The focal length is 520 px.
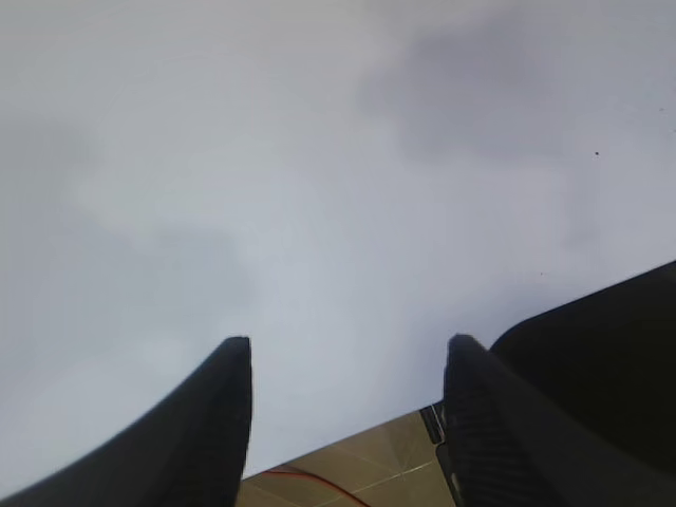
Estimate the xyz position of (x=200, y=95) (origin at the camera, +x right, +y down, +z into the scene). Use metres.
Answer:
(-0.080, -0.082, 0.302)

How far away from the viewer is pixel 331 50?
11.67 inches

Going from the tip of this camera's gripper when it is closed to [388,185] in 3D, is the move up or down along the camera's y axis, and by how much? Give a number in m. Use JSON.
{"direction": "up", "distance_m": 0.061}

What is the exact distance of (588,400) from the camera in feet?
0.953

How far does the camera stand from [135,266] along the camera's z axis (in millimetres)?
306

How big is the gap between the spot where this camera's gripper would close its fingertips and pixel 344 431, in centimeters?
19.6

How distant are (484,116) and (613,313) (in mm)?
129

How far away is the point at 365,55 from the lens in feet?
0.968

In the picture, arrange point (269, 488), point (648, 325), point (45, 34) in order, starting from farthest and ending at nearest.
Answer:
point (269, 488)
point (45, 34)
point (648, 325)

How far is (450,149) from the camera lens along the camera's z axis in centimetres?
29.3

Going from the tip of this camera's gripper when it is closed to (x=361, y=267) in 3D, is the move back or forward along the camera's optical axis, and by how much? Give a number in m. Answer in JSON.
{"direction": "forward", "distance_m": 0.177}

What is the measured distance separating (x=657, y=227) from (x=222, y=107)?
251mm

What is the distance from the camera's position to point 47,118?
0.309 metres

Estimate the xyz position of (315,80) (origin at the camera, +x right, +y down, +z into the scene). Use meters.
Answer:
(-0.013, -0.089, 0.297)

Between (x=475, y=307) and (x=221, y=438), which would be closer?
(x=221, y=438)

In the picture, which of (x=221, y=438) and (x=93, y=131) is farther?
(x=93, y=131)

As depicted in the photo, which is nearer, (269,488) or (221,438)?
(221,438)

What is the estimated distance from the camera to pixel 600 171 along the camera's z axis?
0.287 m

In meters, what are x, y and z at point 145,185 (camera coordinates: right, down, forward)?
(-0.113, -0.030, 0.305)

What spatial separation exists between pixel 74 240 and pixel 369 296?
17.6cm

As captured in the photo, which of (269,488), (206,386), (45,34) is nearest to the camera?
(206,386)

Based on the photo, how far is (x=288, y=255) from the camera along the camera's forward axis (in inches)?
11.81

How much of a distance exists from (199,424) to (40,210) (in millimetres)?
279

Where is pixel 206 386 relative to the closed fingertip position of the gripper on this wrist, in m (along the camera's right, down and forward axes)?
(-0.026, -0.005, -0.027)

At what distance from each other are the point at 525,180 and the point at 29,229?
0.289 metres

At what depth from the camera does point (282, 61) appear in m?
0.299

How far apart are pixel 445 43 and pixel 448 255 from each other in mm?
118
